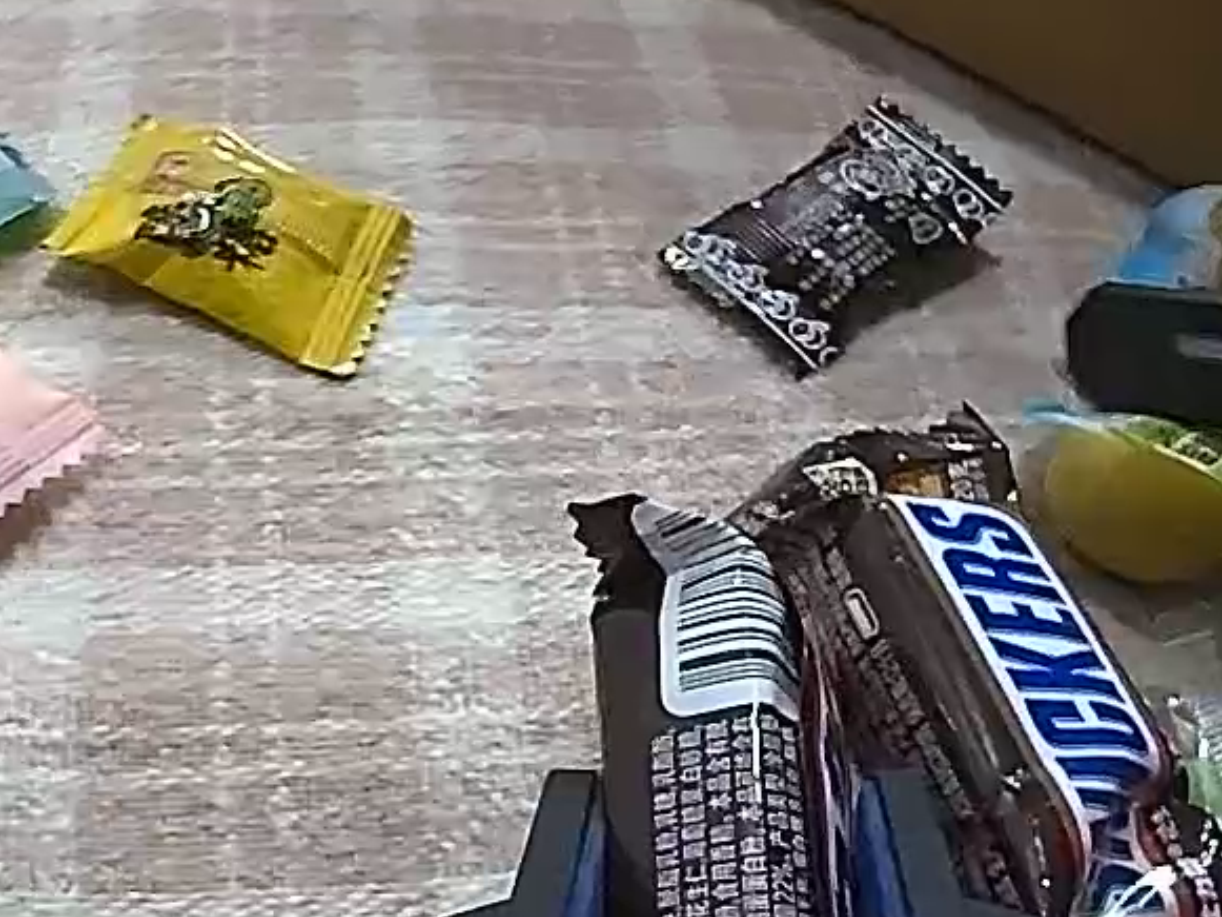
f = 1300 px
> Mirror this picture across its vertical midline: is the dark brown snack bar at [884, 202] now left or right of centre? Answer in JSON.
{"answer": "left"}
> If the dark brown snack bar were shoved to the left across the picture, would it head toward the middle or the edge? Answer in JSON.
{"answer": "the middle"}
